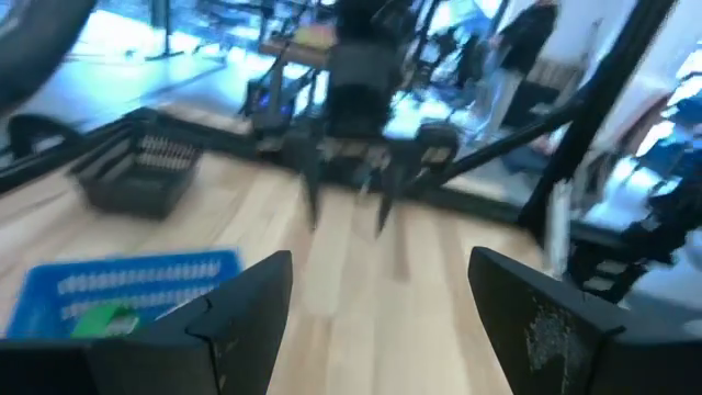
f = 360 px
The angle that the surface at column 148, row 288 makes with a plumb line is 13°.
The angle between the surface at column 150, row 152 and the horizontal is 60°.
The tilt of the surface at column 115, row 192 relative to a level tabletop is 89°.
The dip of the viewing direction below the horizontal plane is 30°.
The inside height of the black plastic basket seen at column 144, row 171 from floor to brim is 1.9 in.
